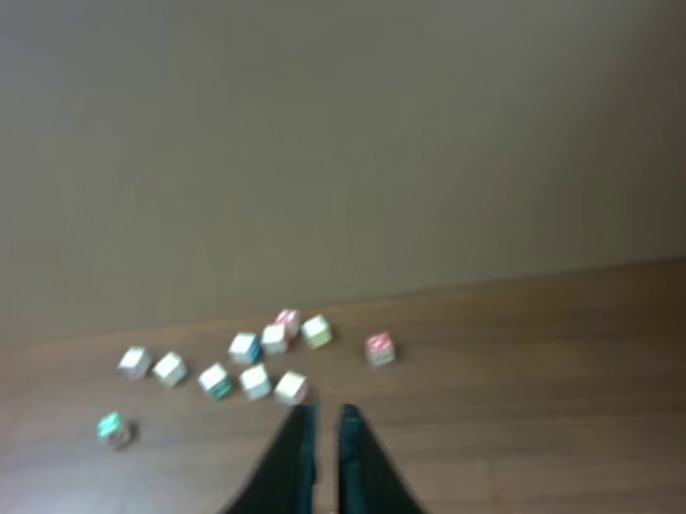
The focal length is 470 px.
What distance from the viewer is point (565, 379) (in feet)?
1.999

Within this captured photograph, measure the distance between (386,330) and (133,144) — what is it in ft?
1.452

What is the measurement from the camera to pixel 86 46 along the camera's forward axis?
50.5 centimetres

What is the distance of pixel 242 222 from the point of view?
669 millimetres

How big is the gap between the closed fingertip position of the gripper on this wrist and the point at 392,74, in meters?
0.516

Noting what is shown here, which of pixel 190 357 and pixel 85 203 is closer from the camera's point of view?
pixel 85 203

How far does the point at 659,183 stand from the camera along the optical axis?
655 mm

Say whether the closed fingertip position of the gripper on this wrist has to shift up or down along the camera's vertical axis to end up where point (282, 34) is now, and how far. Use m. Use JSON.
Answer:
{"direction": "up", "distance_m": 0.281}

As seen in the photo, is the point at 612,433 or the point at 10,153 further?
the point at 10,153

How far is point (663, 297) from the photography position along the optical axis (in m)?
0.688

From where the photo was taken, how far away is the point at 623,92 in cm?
57.0

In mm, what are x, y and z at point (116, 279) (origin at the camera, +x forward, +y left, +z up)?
(730, 365, -36)

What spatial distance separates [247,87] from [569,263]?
21.78 inches

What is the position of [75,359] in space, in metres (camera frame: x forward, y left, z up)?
(0.767, 0.456, -0.174)

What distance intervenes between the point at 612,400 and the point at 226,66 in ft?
2.008

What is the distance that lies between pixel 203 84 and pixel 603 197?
1.844ft

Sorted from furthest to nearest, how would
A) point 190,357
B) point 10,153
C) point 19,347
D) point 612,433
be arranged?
point 19,347 → point 190,357 → point 10,153 → point 612,433

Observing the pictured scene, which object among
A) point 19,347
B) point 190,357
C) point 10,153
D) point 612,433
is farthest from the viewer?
point 19,347

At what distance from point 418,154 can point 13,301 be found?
0.700 m

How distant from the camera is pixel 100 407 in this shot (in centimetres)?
67.9

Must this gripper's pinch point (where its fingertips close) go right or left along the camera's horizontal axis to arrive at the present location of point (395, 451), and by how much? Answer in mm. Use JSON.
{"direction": "right", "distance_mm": 67}

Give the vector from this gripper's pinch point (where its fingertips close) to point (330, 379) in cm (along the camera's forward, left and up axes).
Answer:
(56.6, 1.4, -13.9)

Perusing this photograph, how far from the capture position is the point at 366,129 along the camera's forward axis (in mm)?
586

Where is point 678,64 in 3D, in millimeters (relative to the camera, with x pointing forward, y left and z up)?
(550, -391, 224)

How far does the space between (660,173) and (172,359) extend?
74.5 centimetres

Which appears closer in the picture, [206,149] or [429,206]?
[206,149]

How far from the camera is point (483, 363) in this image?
0.644 metres
